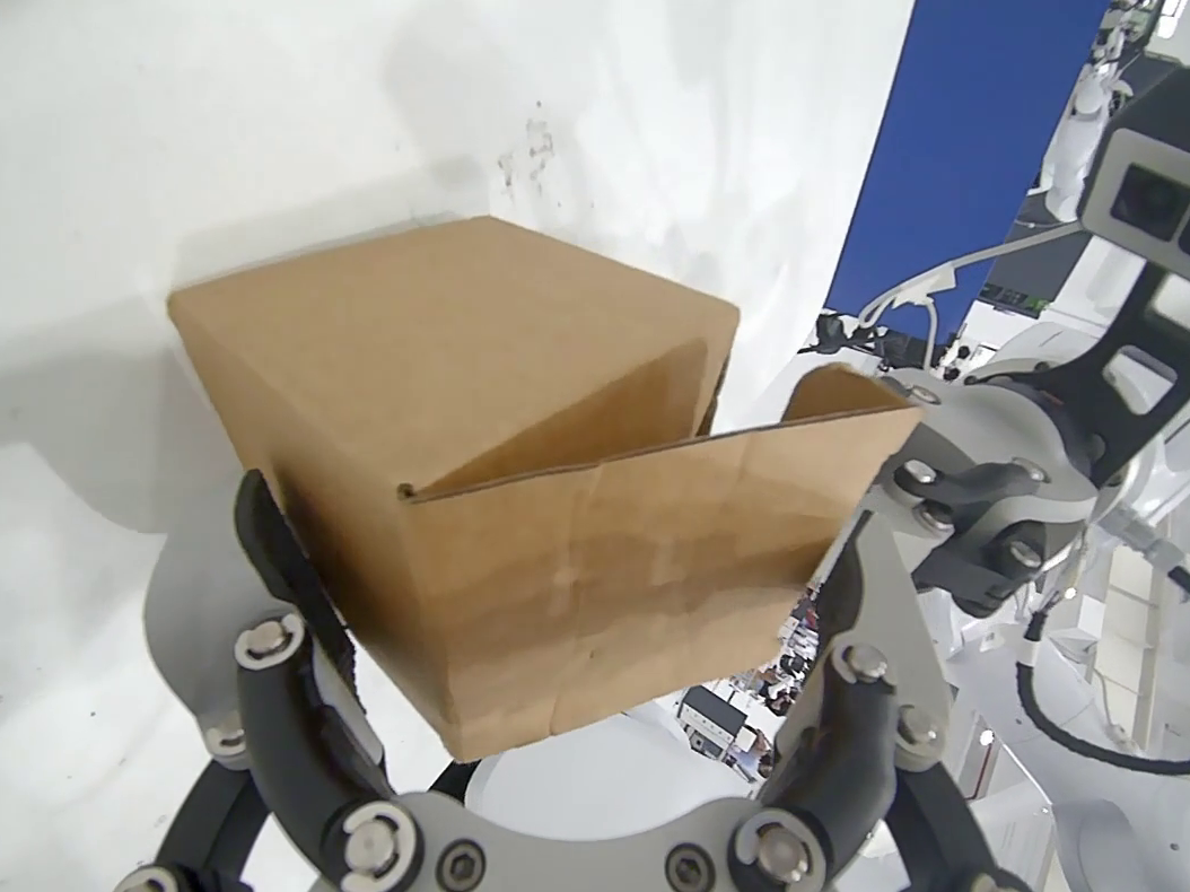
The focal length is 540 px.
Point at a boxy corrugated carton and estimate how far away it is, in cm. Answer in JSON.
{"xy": [454, 356], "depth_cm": 8.6}
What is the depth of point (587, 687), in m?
0.11
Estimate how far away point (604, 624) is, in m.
0.10
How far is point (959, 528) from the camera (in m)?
0.14
